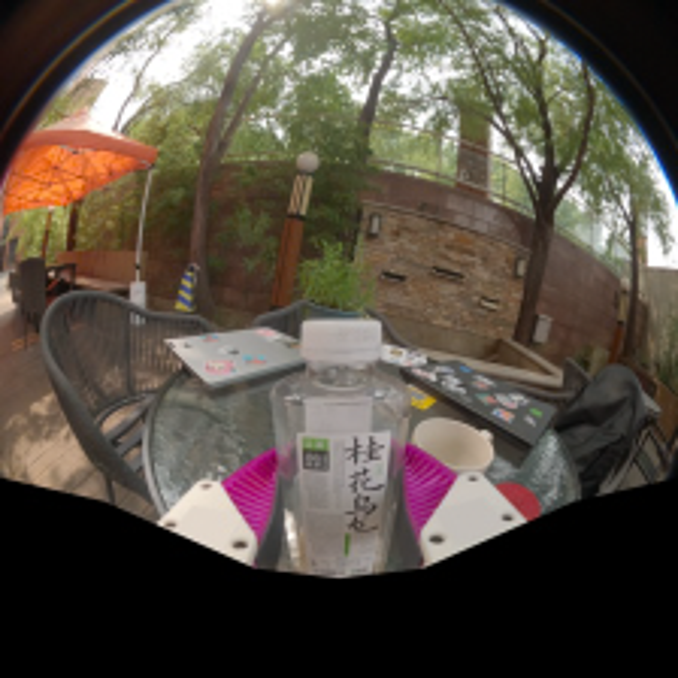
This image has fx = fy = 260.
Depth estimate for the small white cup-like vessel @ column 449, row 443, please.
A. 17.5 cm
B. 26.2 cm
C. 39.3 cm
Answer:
B
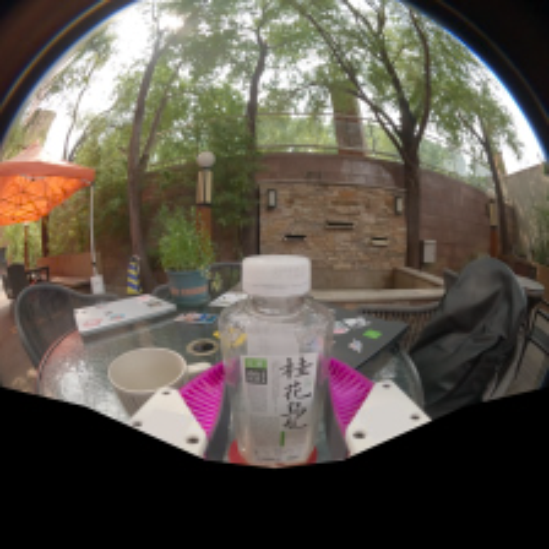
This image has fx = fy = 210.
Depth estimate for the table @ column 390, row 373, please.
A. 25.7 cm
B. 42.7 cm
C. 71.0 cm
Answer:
A
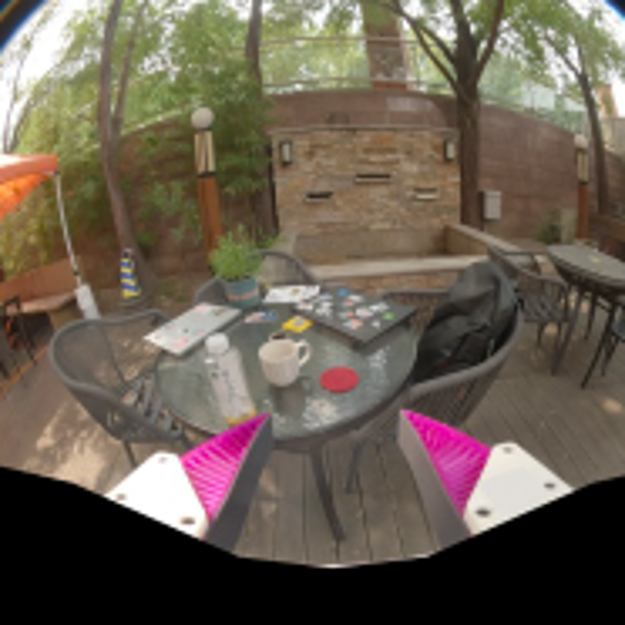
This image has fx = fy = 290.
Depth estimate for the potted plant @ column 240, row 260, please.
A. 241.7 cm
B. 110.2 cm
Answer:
B
